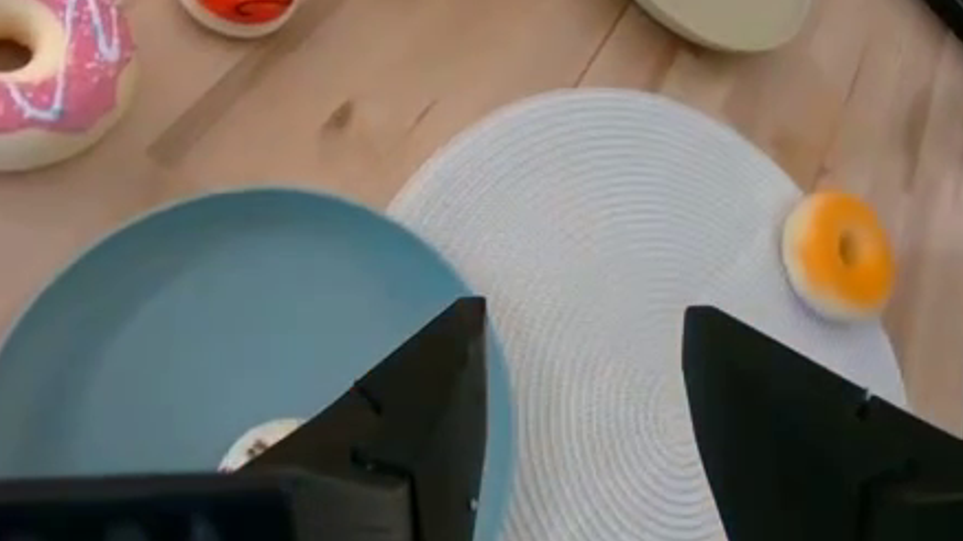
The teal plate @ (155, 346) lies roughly 215 mm from the fingertips.
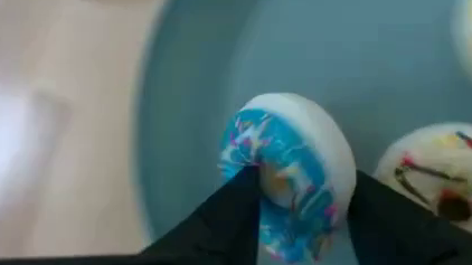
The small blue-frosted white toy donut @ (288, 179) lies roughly 24 mm from the fingertips.
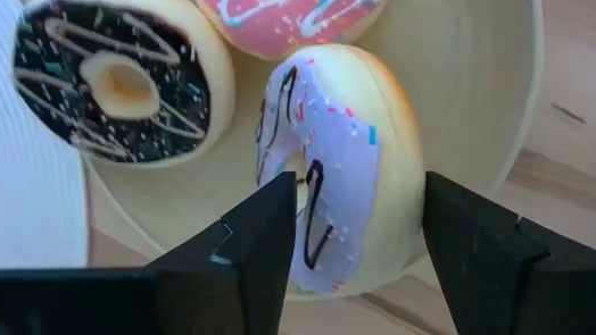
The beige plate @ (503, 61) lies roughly 71 mm from the fingertips.
